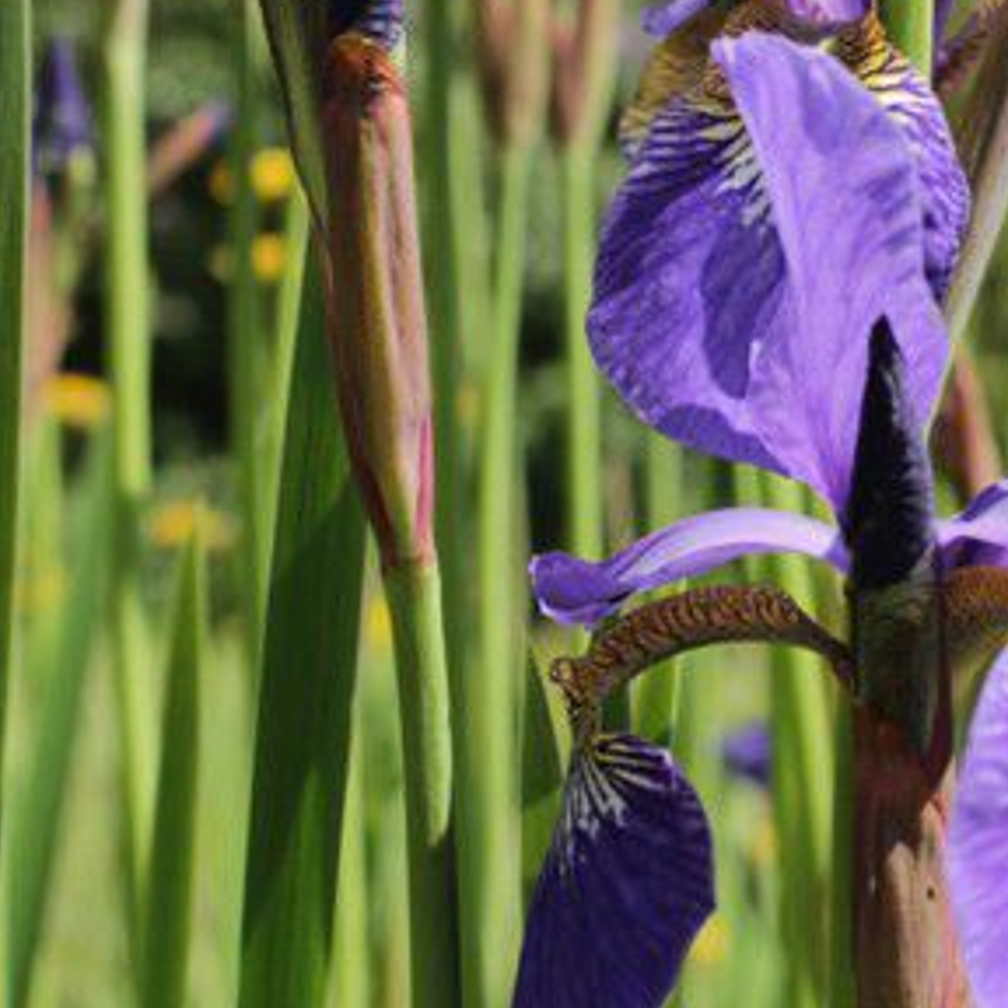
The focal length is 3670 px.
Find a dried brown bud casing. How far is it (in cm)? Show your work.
Pixel: (376, 295)
Opposite edges: (355, 36), (404, 561)
Size in pixels = sqrt((404 - 355)**2 + (561 - 36)**2) = 527 px
True size ~ 4.9 cm
Depth = focal length * true size / size in pixels = 3670 * 4.9 / 527 = 34.1 cm
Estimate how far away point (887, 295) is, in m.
0.33
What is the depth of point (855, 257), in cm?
33.1
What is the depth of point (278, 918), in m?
0.39
